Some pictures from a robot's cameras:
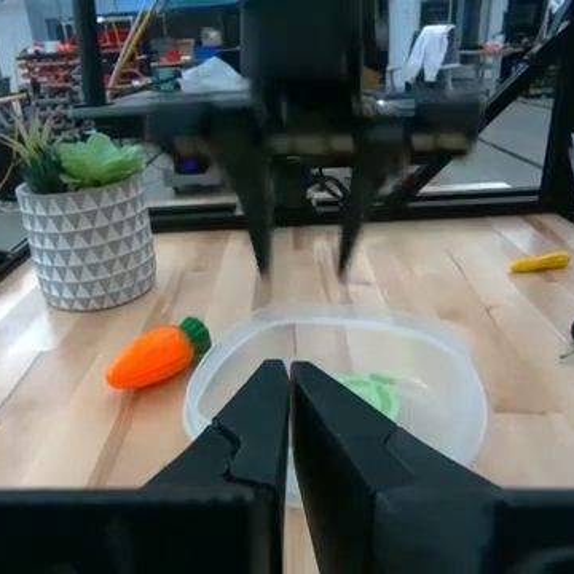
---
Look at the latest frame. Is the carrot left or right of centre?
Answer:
left
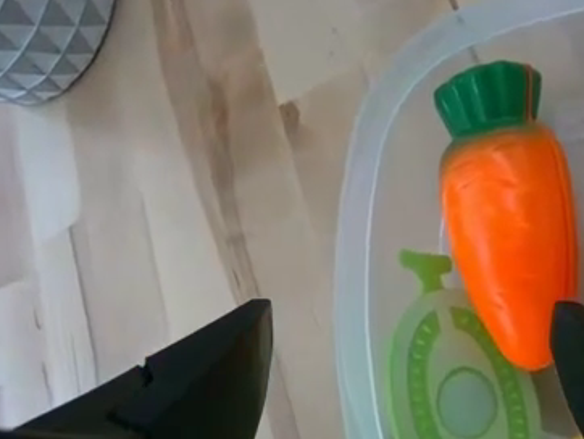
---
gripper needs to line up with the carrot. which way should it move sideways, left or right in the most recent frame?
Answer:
right
